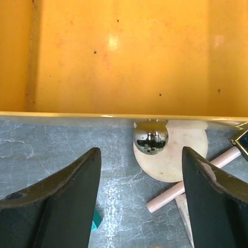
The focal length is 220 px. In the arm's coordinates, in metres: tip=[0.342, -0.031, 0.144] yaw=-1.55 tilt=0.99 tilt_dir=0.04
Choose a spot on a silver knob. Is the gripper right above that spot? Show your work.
Silver knob: at (151, 136)
Going straight down, the gripper lands at: (140, 152)
Gap right in the image ≈ 0.006 m
Gap up in the image ≈ 0.010 m
Image right, in the arm's axes = (cos(yaw), sin(yaw)) = (cos(-1.55), sin(-1.55)) = (0.021, -1.000)
Image up, in the arm's axes = (-sin(yaw), cos(yaw)) = (1.000, 0.021)
Move = gap right · image right + gap up · image up = 0.006 · (0.021, -1.000) + 0.010 · (1.000, 0.021) = (0.010, -0.006) m
Target = tip + move = (0.342, -0.031) + (0.010, -0.006) = (0.352, -0.037) m
Distance to move = √(0.010² + (-0.006)²) = 0.012 m
Lined up (within 0.02 m)? 0.012 < 0.02, so yes
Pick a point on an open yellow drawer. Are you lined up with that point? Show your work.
Open yellow drawer: at (148, 57)
Going straight down, the gripper lands at: (140, 152)
Gap right in the image ≈ 0.006 m
Gap up in the image ≈ 0.078 m
Image right, in the arm's axes = (cos(yaw), sin(yaw)) = (cos(-1.55), sin(-1.55)) = (0.021, -1.000)
Image up, in the arm's axes = (-sin(yaw), cos(yaw)) = (1.000, 0.021)
Move = gap right · image right + gap up · image up = 0.006 · (0.021, -1.000) + 0.078 · (1.000, 0.021) = (0.078, -0.004) m
Target = tip + move = (0.342, -0.031) + (0.078, -0.004) = (0.420, -0.035) m
Distance to move = √(0.078² + (-0.004)²) = 0.078 m
Lined up (within 0.02 m)? 0.078 ≥ 0.02, so no
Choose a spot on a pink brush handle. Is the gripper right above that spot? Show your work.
Pink brush handle: at (168, 196)
Going straight down, the gripper lands at: (140, 152)
Gap right in the image ≈ 0.027 m
Gap up in the image ≈ -0.054 m
Image right, in the arm's axes = (cos(yaw), sin(yaw)) = (cos(-1.55), sin(-1.55)) = (0.021, -1.000)
Image up, in the arm's axes = (-sin(yaw), cos(yaw)) = (1.000, 0.021)
Move = gap right · image right + gap up · image up = 0.027 · (0.021, -1.000) + (-0.054) · (1.000, 0.021) = (-0.053, -0.028) m
Target = tip + move = (0.342, -0.031) + (-0.053, -0.028) = (0.289, -0.059) m
Distance to move = √((-0.053)² + (-0.028)²) = 0.060 m
Lined up (within 0.02 m)? 0.060 ≥ 0.02, so no
